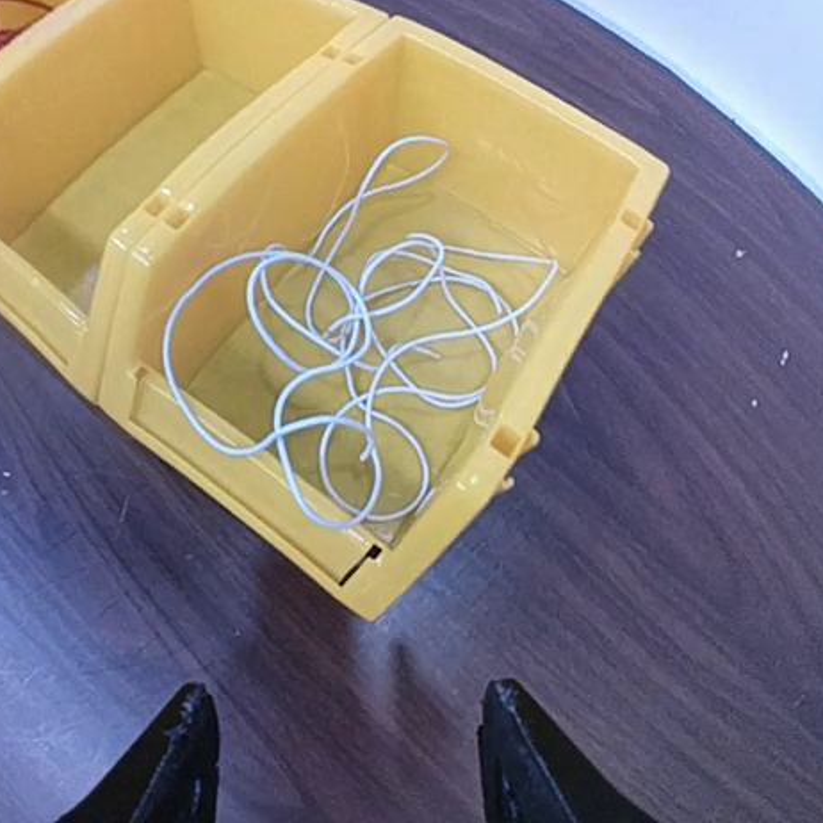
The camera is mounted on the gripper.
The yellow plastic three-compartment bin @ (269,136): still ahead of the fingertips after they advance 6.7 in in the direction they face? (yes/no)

No.

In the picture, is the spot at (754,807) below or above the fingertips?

Below.

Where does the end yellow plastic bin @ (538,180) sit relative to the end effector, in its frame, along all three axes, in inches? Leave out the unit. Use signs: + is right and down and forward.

[3.0, -2.9, 6.7]

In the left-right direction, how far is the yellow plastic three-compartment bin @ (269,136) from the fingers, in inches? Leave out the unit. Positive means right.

-1.0

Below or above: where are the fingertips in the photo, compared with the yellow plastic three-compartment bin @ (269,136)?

Below.

